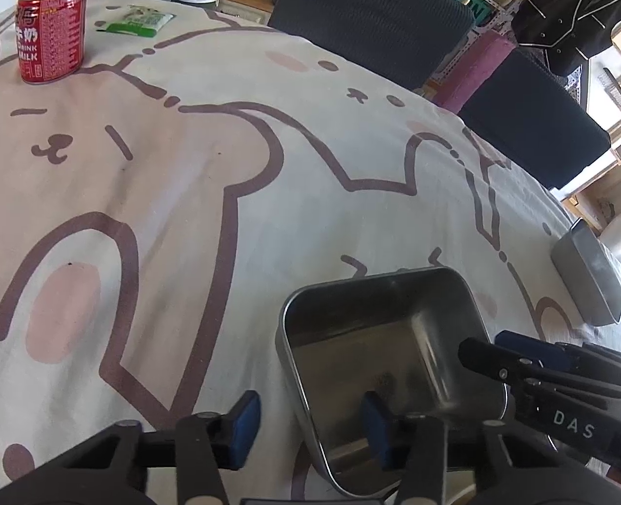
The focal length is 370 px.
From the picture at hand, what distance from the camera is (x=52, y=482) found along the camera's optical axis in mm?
50

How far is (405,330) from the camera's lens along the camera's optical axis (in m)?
0.22

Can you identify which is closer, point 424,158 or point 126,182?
point 126,182

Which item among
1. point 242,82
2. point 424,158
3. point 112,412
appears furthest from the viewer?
point 424,158

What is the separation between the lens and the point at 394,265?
269 mm

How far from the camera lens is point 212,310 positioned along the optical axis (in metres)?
0.20

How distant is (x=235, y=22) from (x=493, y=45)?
4.914ft

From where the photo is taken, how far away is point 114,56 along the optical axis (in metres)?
0.28

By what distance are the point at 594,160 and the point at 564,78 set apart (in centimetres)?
107.8

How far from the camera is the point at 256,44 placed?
360 millimetres

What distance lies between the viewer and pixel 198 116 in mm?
270

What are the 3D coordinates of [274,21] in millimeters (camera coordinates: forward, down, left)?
(676, -508, 75)

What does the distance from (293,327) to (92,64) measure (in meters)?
0.30

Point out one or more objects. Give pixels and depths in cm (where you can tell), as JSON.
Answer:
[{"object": "square steel bowl", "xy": [390, 349], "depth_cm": 21.4}, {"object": "red milk can", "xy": [51, 32]}, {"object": "green packet", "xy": [137, 20]}, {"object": "cartoon tablecloth", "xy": [166, 193], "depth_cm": 22.4}]

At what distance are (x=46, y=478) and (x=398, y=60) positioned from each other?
0.87 meters

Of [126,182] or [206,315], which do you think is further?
[126,182]

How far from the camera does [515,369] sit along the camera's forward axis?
16.0 cm

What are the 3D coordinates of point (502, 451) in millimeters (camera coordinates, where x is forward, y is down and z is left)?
(68, 45, -46)
